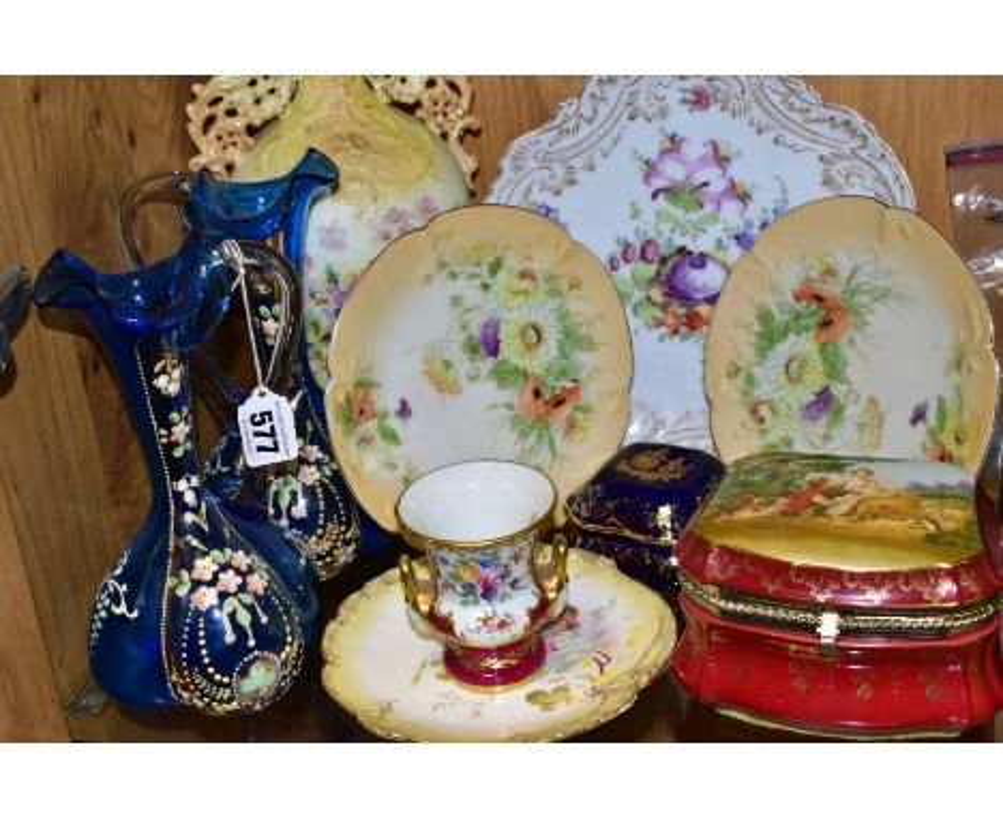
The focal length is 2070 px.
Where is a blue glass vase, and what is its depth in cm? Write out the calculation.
Location: (189, 540)
Edge pixels: (138, 270), (223, 712)
Size in pixels = √((223 - 138)² + (712 - 270)²) = 450 px
Actual size ≈ 25.7 cm
Distance = focal length × actual size / size in pixels = 2070 × 25.7 / 450 = 118.2 cm
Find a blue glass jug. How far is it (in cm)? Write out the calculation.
Location: (258, 223)
Edge pixels: (223, 180), (326, 574)
Size in pixels = √((326 - 223)² + (574 - 180)²) = 407 px
Actual size ≈ 24.8 cm
Distance = focal length × actual size / size in pixels = 2070 × 24.8 / 407 = 126.1 cm
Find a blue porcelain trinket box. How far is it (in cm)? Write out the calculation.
Location: (641, 508)
Edge pixels: (594, 551), (706, 452)
Size in pixels = √((706 - 594)² + (551 - 452)²) = 149 px
Actual size ≈ 9.0 cm
Distance = focal length × actual size / size in pixels = 2070 × 9.0 / 149 = 125.0 cm
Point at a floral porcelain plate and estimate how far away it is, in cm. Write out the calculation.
Location: (689, 202)
Edge pixels: (629, 437), (791, 82)
Size in pixels = √((791 - 629)² + (437 - 82)²) = 390 px
Actual size ≈ 24.8 cm
Distance = focal length × actual size / size in pixels = 2070 × 24.8 / 390 = 131.6 cm
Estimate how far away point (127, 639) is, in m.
1.18
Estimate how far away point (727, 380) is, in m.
1.29
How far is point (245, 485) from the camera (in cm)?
121.1
